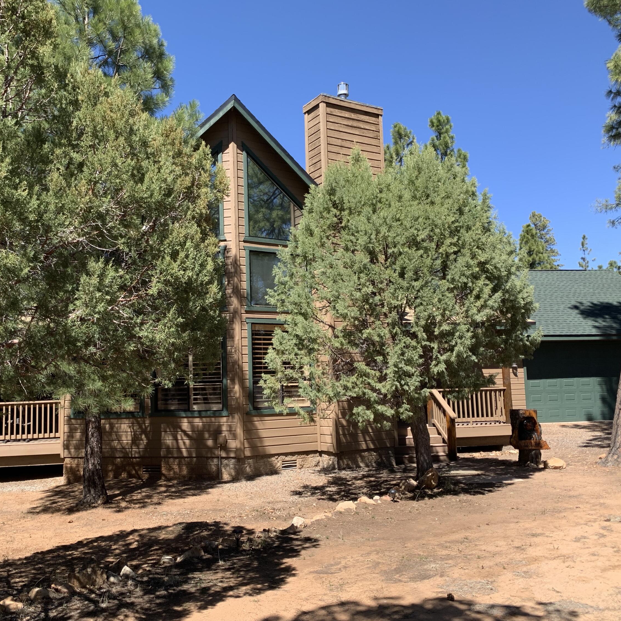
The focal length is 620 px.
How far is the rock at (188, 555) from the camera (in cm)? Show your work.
Edge pixels: (176, 559), (203, 552)
Actual span ≈ 29.4 cm
Span in the image = √((203 - 176)² + (559 - 552)²) = 28 px
Distance = focal length × actual span / span in the image = 620 × 29.4 / 28 = 651.0 cm
